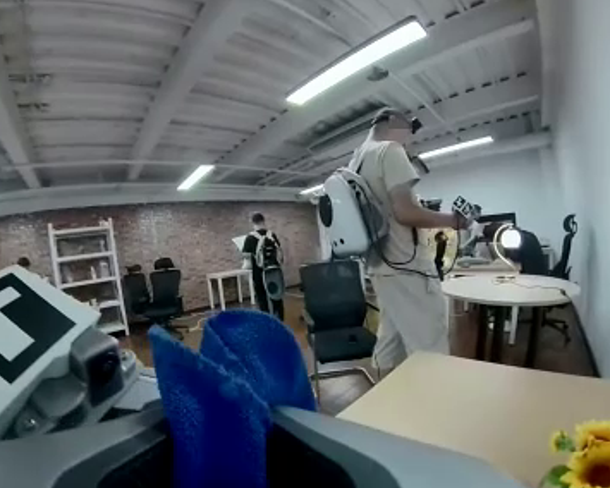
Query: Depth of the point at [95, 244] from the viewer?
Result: 3.08 m
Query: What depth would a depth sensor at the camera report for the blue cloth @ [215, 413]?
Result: 0.07 m
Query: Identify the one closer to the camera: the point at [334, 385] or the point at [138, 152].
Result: the point at [334, 385]
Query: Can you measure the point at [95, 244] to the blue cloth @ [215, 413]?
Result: 4.30 m
